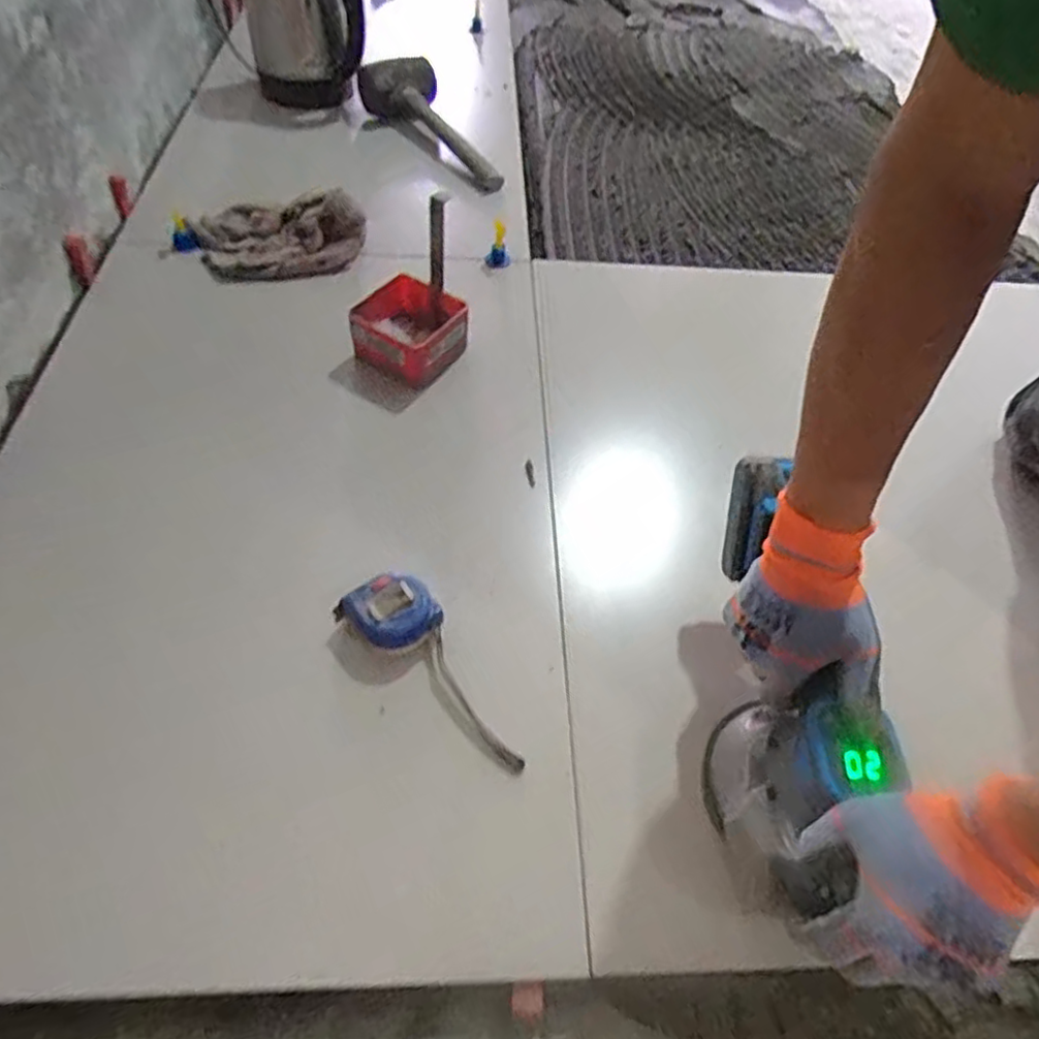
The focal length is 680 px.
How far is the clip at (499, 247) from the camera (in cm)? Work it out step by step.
Edges: (502, 222), (489, 268)
Real size: about 6.3 cm
Apparent size = sqrt((502 - 489)^2 + (268 - 222)^2) = 48 px
Distance = focal length * real size / apparent size = 680 * 6.3 / 48 = 89.2 cm
